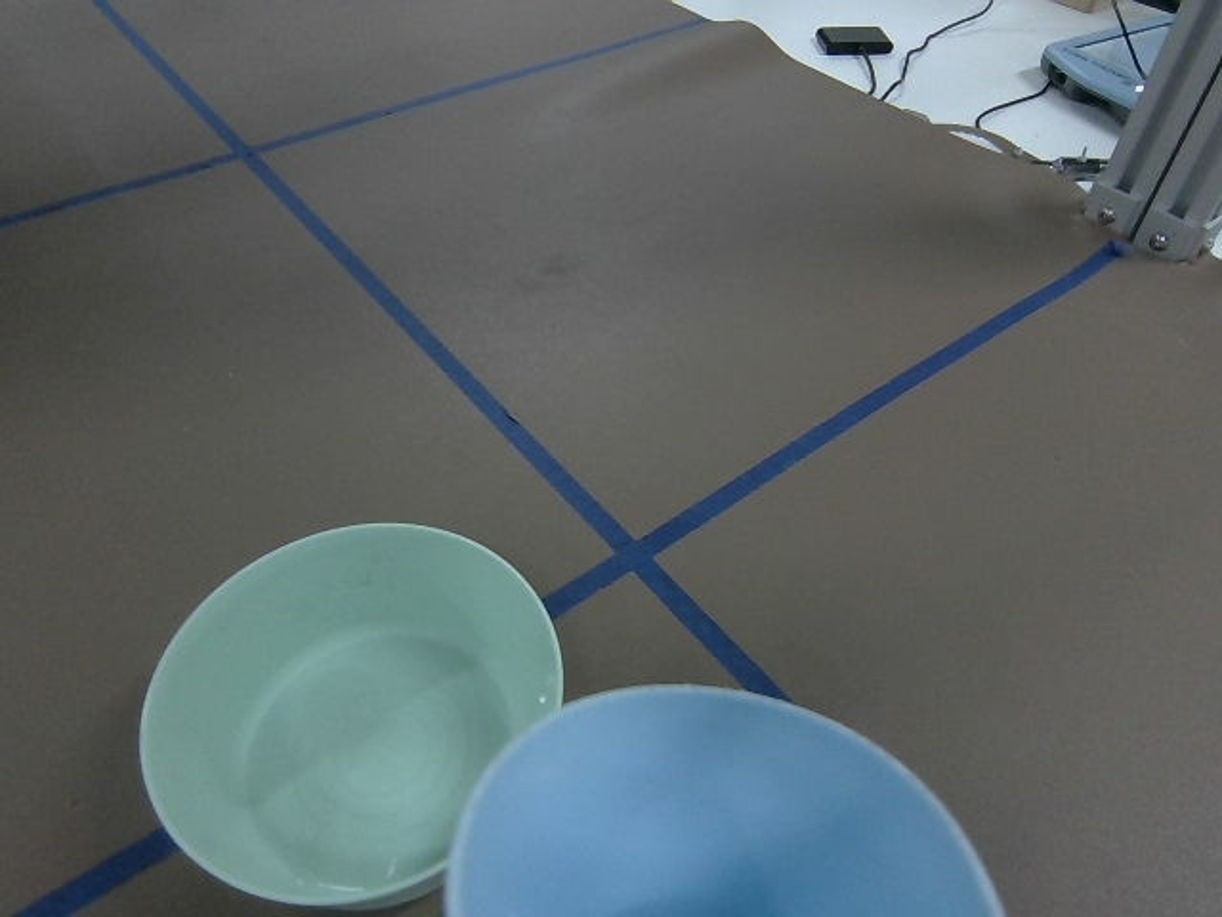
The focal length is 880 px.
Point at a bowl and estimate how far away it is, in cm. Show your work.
Location: (669, 801)
Endpoints: (470, 801), (936, 801)
Size in pixels = 936 − 470 = 466 px
Physical size ≈ 9.7 cm
Distance = focal length × physical size ÷ size in pixels = 880 × 9.7 ÷ 466 = 18.3 cm
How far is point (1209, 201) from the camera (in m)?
0.471
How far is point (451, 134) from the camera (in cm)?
59.2
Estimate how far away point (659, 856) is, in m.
0.194
